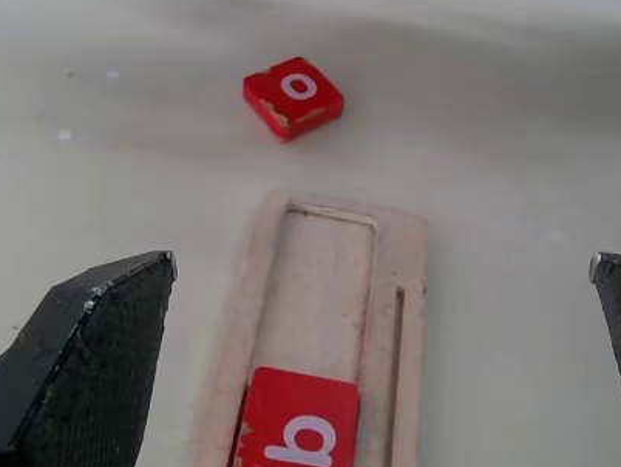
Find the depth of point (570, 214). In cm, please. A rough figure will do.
Somewhere near 23 centimeters.

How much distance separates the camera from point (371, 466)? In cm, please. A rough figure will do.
Around 17 centimeters.

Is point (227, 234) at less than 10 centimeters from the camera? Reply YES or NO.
NO

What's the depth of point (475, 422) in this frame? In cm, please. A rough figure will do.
It's 18 centimeters away.

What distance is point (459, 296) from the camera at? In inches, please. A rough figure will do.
The depth is 8 inches.

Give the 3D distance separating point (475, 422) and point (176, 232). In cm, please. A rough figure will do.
They're about 11 centimeters apart.

